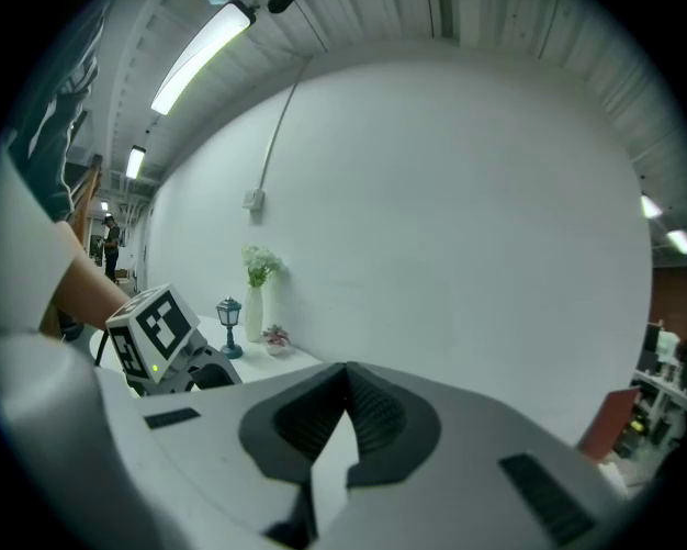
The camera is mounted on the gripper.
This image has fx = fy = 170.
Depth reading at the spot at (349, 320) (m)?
About 0.513 m from the camera.
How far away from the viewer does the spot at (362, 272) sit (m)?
That's 0.504 m.
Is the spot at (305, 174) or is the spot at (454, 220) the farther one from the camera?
The more distant is the spot at (305, 174).
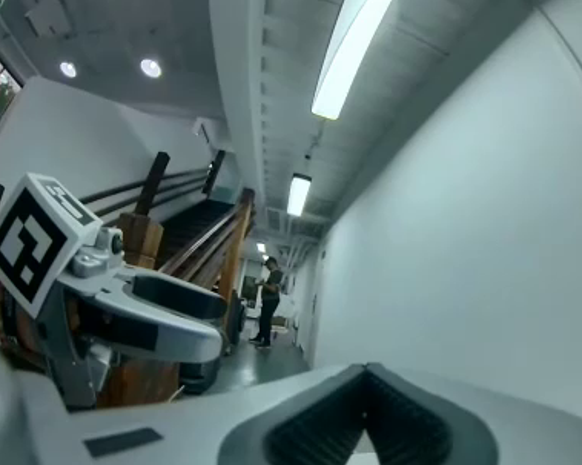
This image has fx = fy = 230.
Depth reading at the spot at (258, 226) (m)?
About 4.219 m from the camera.
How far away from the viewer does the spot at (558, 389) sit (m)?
That's 0.208 m.
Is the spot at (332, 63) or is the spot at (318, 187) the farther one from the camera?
The more distant is the spot at (318, 187).
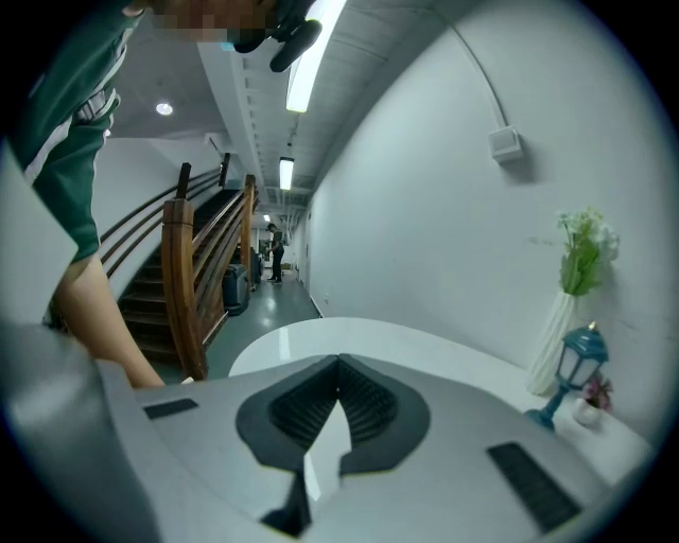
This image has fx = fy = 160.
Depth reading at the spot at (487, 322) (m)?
About 0.355 m from the camera.
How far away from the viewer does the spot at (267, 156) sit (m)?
That's 2.216 m.
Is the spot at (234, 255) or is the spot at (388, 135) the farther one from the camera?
The more distant is the spot at (234, 255).
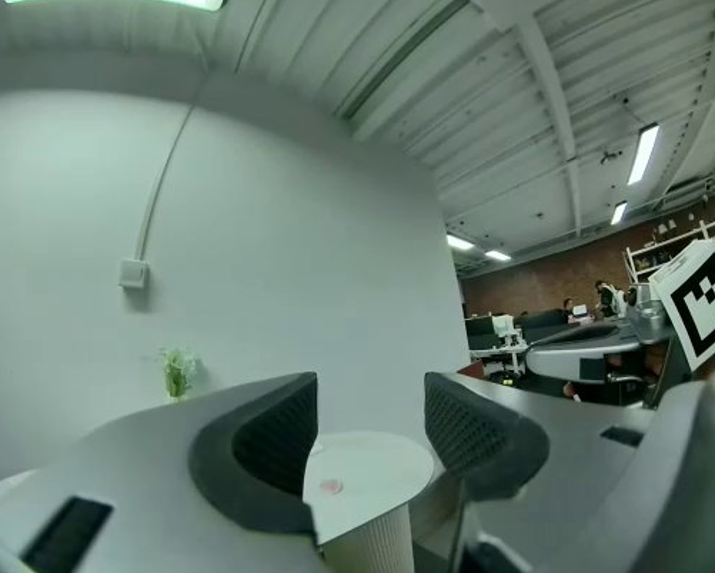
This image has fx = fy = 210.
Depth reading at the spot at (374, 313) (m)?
About 1.128 m from the camera.
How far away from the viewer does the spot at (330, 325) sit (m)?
That's 0.968 m.
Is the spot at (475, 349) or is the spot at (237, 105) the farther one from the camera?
The more distant is the spot at (475, 349).
